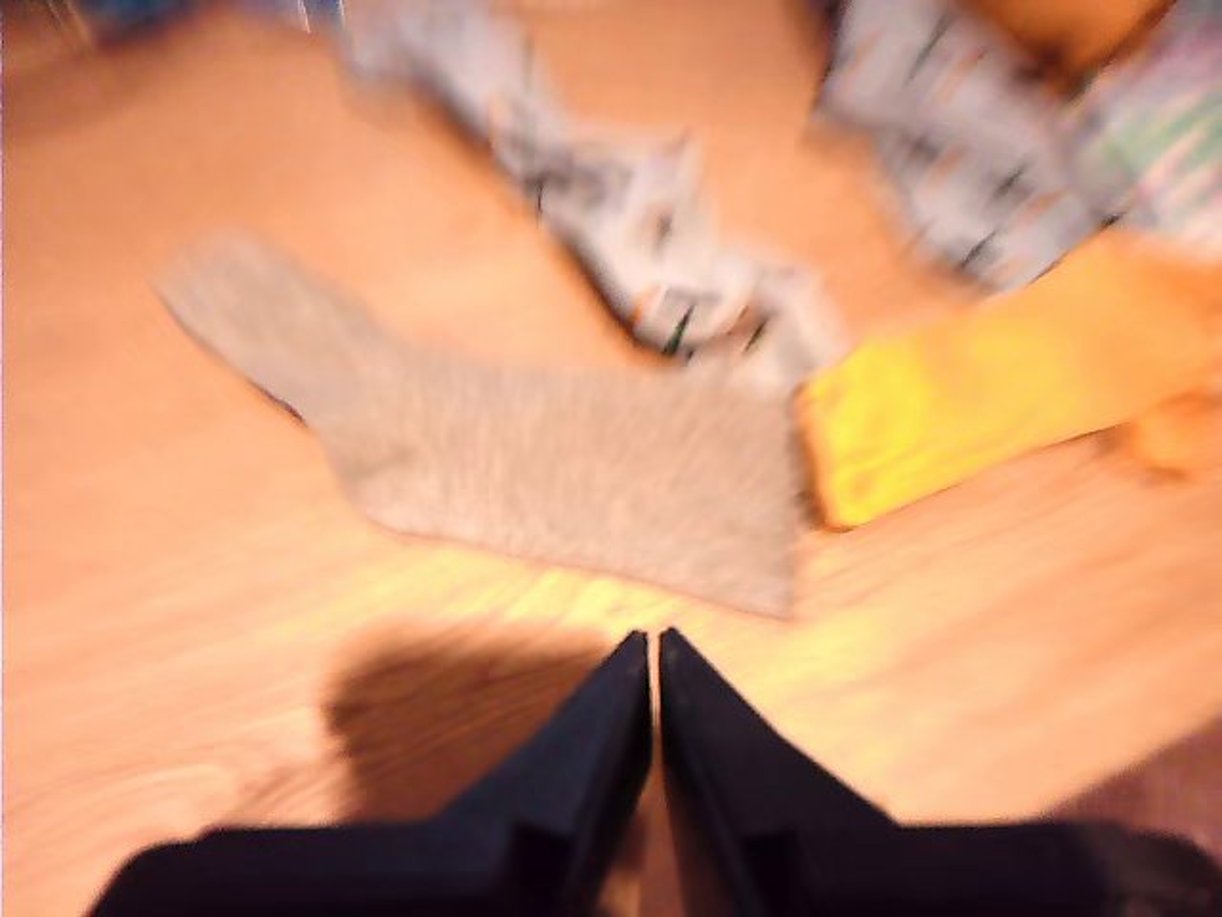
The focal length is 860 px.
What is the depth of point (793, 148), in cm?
35.7
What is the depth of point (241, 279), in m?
0.307
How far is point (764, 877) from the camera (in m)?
0.067
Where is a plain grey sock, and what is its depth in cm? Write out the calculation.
Location: (556, 461)
Edges: (220, 358), (809, 507)
Apparent span = √((809 − 220)² + (507 − 358)²) = 608 px
Physical span ≈ 20.2 cm
Distance from the camera = focal length × physical span / apparent span = 860 × 20.2 / 608 = 28.6 cm
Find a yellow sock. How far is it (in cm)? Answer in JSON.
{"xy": [974, 392], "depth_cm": 28.3}
